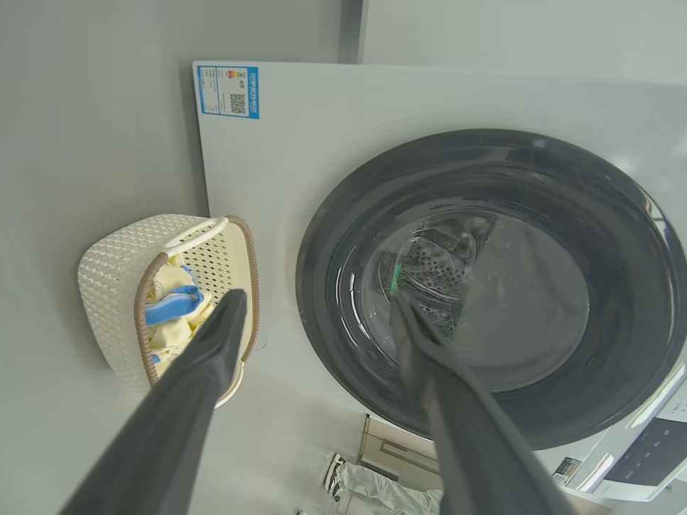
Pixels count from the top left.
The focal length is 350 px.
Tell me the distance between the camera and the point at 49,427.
around 16.5 in
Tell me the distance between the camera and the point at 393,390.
around 22.9 in
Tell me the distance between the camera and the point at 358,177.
around 17.4 in
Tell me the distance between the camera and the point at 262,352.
around 27.9 in
